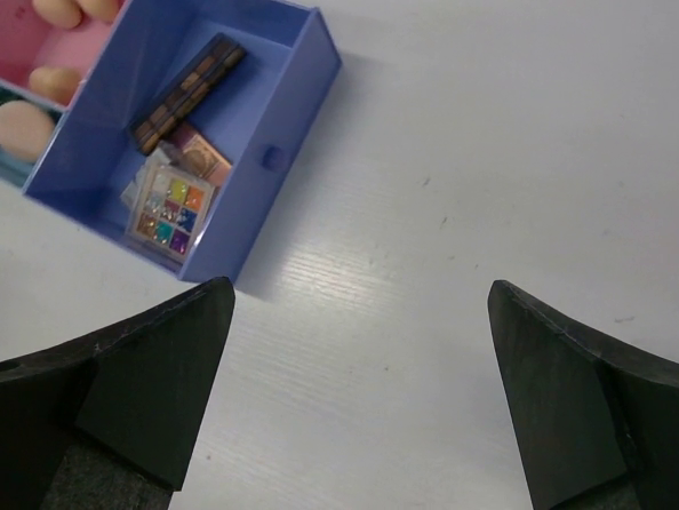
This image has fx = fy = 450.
forward fingertip travel left to the brown eyeshadow palette @ column 222, row 55: 29 cm.
lateral correction for the brown eyeshadow palette @ column 222, row 55: Left.
lateral correction for the colourful palette @ column 174, row 200: Left.
